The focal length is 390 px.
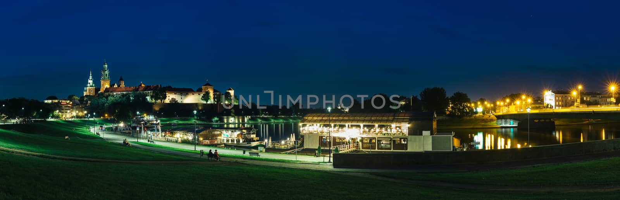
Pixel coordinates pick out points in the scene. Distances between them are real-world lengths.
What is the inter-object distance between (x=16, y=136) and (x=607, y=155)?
182 ft

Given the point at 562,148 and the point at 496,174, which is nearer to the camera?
the point at 496,174

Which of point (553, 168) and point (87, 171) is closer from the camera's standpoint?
point (87, 171)

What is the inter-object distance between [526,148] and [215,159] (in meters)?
29.0

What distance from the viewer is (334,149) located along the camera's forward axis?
1797 inches

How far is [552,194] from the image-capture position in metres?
17.9

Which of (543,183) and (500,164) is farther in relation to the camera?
(500,164)

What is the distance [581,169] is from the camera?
25.3 m

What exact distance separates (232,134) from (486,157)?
51.1 metres

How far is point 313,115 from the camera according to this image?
6131 cm

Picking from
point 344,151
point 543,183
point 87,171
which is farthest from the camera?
point 344,151

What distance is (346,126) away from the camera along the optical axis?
56.2m

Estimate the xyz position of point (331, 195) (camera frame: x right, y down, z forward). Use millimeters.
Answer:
(1001, 4418, 18156)

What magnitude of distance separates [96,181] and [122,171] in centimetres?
365

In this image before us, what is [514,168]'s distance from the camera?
31.2 meters

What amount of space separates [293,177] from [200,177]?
568 cm

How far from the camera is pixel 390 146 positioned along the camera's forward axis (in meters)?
50.8

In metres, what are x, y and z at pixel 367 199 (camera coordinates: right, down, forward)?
(2.61, 4.48, 17.55)

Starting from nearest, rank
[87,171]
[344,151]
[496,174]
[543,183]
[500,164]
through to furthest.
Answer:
[87,171] < [543,183] < [496,174] < [500,164] < [344,151]

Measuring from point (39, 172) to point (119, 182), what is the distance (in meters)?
3.14

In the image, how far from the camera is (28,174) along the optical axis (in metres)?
15.3

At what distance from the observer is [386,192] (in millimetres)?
19578

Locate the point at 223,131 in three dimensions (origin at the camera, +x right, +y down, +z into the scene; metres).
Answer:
(-16.87, 6.19, 76.00)
